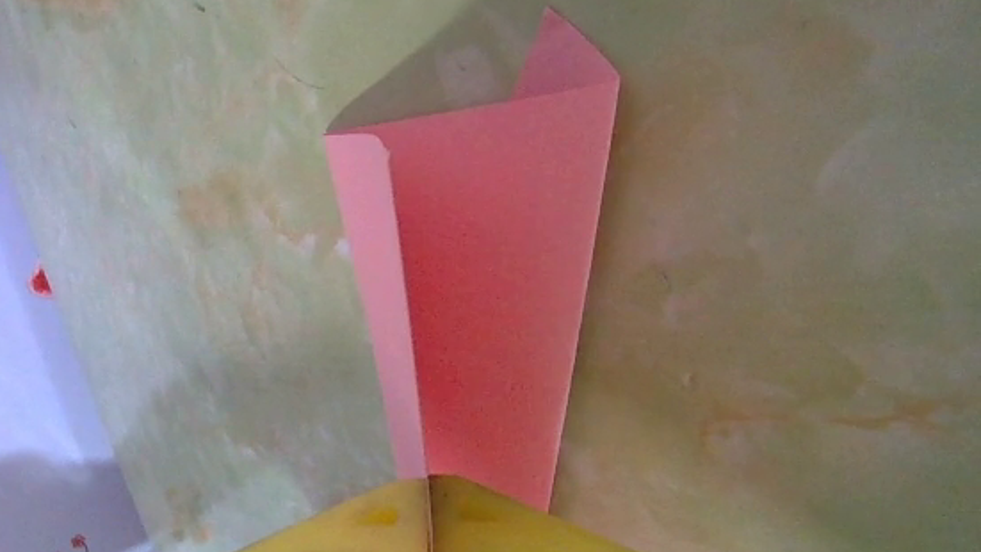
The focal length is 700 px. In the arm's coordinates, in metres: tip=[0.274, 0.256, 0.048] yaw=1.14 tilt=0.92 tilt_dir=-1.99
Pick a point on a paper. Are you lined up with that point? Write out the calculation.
Paper: at (469, 205)
Going straight down, the gripper lands at: (580, 419)
Error right in the image ≈ -0.006 m
Error up in the image ≈ 0.039 m
Image right, in the arm's axes = (cos(yaw), sin(yaw)) = (cos(1.14), sin(1.14)) = (0.418, 0.909)
Image up, in the arm's axes = (-sin(yaw), cos(yaw)) = (-0.909, 0.418)
Move = error right × image right + error up × image up = -0.006 × (0.418, 0.909) + 0.039 × (-0.909, 0.418) = (-0.038, 0.011) m
Target = tip + move = (0.274, 0.256) + (-0.038, 0.011) = (0.236, 0.267) m
Length of the move = √((-0.038)² + 0.011²) = 0.040 m
Lined up (within 0.02 m)? 0.040 ≥ 0.02, so no
